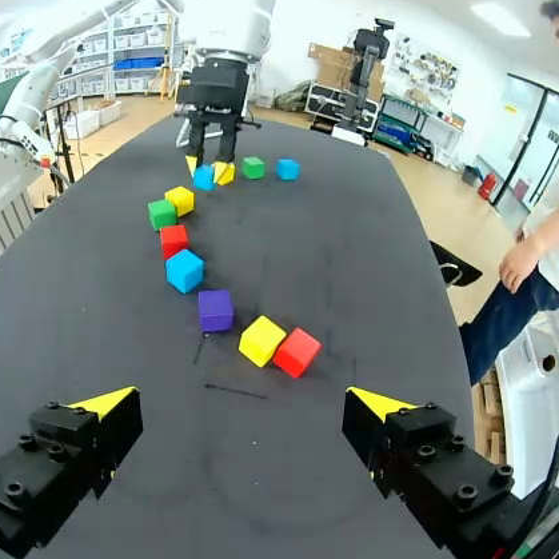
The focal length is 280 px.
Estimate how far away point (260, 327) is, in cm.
25.5
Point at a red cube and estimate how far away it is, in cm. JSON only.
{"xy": [292, 356], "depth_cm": 24.3}
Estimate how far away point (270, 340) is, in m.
0.248
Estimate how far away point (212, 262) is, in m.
0.342
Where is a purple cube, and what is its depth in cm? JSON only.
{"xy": [215, 302], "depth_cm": 26.7}
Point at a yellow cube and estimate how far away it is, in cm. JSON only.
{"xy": [260, 339], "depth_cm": 24.9}
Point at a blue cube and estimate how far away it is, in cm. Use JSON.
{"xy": [183, 266], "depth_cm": 29.1}
